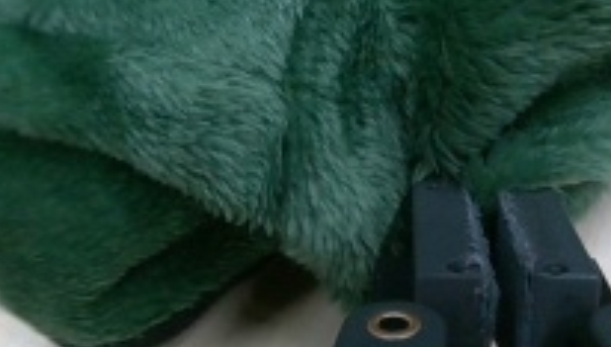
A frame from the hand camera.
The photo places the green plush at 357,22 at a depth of 10 centimetres.
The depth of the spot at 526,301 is 7 centimetres.
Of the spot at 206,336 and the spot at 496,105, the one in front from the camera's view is the spot at 496,105.
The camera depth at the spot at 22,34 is 10 centimetres.
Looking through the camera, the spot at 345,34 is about 10 centimetres away.
